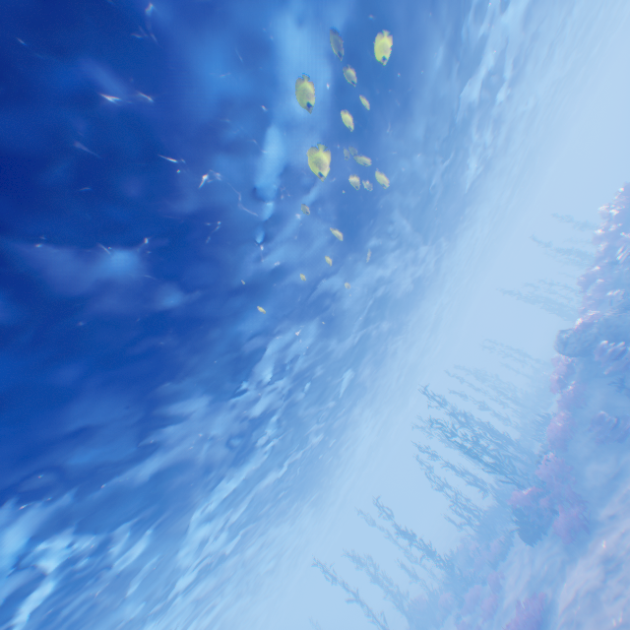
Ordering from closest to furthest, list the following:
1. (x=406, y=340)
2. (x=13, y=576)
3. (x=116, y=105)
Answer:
(x=116, y=105) < (x=13, y=576) < (x=406, y=340)

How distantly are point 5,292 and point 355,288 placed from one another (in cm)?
1315

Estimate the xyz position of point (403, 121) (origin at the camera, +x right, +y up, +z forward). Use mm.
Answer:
(3411, 7489, 12195)

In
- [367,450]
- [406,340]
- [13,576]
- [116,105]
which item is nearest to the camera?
[116,105]

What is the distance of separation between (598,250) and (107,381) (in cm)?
2637

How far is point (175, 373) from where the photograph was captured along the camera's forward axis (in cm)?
919

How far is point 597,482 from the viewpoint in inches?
502

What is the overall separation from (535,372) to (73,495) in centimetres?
4427

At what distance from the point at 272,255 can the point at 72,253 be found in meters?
5.30

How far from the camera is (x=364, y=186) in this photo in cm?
1217

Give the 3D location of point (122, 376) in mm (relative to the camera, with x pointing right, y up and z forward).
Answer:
(-4787, -1530, 7836)

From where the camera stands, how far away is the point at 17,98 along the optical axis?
172 inches

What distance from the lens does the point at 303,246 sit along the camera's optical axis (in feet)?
36.3

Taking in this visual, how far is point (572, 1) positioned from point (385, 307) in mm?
24262

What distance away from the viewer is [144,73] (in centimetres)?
533

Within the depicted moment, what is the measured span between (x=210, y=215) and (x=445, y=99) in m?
12.7

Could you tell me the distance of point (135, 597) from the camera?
1362 centimetres

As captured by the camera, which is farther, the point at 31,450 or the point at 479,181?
the point at 479,181

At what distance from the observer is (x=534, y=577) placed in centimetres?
1345

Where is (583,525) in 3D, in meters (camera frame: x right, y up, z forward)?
(10.37, -8.12, 12.17)

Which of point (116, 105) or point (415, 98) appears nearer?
point (116, 105)

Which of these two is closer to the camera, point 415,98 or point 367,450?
point 415,98

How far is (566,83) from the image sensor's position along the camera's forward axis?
3250cm
